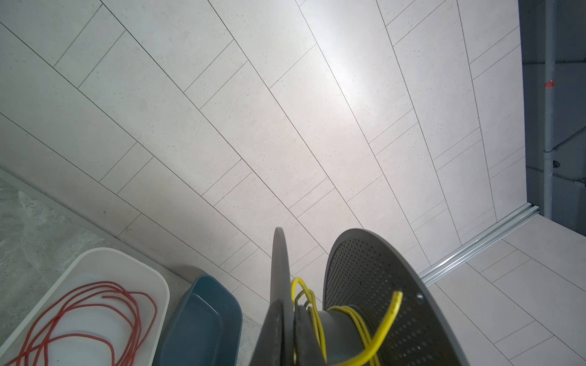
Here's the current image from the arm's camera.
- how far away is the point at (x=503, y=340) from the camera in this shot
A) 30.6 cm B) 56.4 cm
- B
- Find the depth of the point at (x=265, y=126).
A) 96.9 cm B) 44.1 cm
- B
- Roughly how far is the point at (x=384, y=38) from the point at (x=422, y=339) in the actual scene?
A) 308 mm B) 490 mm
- B
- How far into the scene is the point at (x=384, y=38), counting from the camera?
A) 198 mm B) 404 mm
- B
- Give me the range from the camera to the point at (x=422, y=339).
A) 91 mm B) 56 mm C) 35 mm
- A
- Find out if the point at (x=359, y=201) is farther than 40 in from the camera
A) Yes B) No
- B
